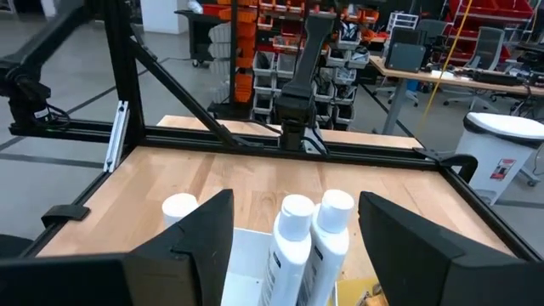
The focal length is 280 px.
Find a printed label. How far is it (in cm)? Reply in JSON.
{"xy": [505, 165], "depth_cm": 180.3}
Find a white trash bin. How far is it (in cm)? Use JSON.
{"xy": [501, 138], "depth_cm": 170.1}
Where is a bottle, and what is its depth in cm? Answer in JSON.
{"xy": [291, 240], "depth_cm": 23.0}
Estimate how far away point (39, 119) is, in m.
0.624
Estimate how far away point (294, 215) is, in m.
0.220
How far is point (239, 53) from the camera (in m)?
2.488
